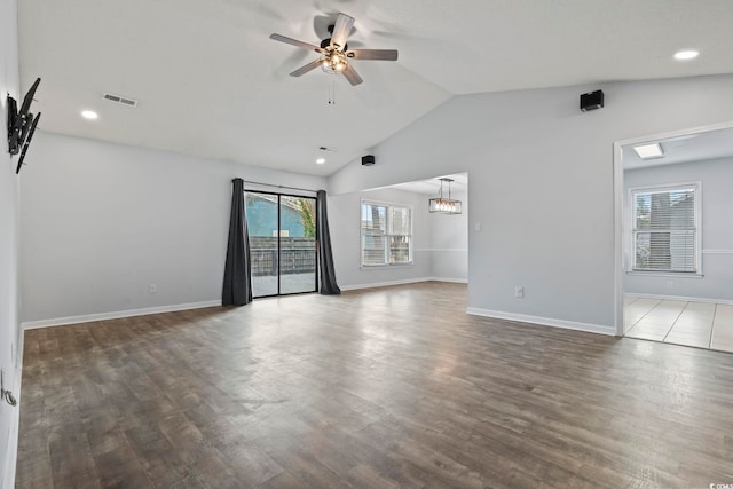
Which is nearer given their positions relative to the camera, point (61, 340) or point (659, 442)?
point (659, 442)

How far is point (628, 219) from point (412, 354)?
21.6 feet

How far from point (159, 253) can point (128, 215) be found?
73cm

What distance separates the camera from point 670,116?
3.72 m

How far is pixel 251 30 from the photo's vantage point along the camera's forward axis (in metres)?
3.49

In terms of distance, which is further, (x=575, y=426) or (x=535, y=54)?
(x=535, y=54)

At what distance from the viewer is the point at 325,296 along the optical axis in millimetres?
7527

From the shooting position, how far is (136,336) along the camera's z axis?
13.9 ft

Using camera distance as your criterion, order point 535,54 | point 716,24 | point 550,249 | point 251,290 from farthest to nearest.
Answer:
point 251,290 > point 550,249 > point 535,54 > point 716,24

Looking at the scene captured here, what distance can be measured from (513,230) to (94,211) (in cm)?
613

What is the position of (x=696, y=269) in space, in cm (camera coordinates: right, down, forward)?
(620, 47, 649)

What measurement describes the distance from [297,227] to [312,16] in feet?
16.1

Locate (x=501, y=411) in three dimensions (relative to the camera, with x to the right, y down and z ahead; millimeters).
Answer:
(881, 1095, 2264)

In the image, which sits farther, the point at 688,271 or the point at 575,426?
the point at 688,271

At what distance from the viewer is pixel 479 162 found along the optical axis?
5.26 m

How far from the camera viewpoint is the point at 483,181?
5.23 meters

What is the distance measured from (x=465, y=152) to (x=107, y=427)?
5.21m

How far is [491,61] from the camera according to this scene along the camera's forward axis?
3.90 meters

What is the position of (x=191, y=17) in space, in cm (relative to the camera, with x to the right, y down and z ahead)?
(-164, -212, 324)

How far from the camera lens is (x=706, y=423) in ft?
6.91

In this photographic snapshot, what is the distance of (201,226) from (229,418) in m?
4.68

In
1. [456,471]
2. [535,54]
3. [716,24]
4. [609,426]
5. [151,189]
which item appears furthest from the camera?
[151,189]

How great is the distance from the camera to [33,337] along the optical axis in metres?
4.19
